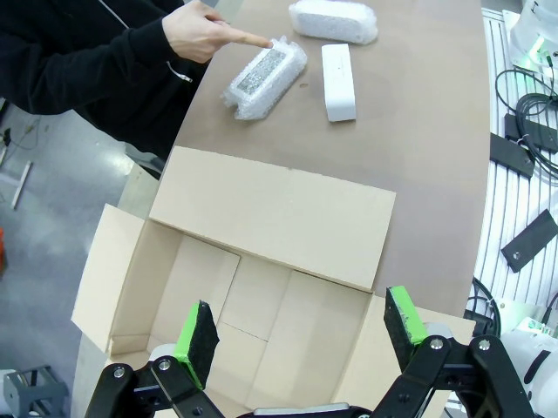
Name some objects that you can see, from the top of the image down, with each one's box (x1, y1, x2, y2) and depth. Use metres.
bubble-wrapped package: [289, 0, 378, 44], 0.504 m
bubble-wrapped package: [223, 37, 307, 120], 0.539 m
white rectangular box: [322, 44, 357, 122], 0.469 m
black rectangular plate: [505, 114, 558, 153], 0.524 m
black rectangular plate: [490, 133, 534, 179], 0.553 m
open cardboard box: [72, 147, 399, 416], 0.389 m
gray metal bracket: [0, 147, 32, 210], 2.315 m
black rectangular plate: [501, 210, 558, 273], 0.496 m

